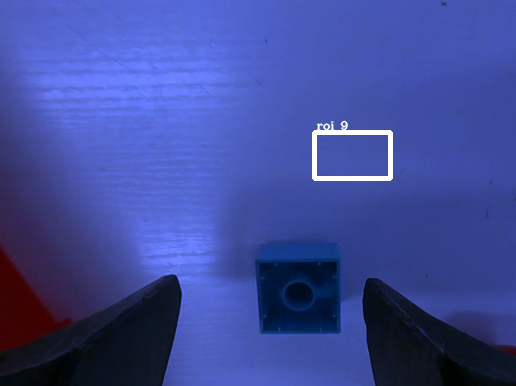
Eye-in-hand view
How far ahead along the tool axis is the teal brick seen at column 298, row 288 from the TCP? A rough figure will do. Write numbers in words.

One centimetre

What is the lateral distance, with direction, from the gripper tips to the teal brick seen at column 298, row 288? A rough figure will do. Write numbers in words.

Right by one centimetre

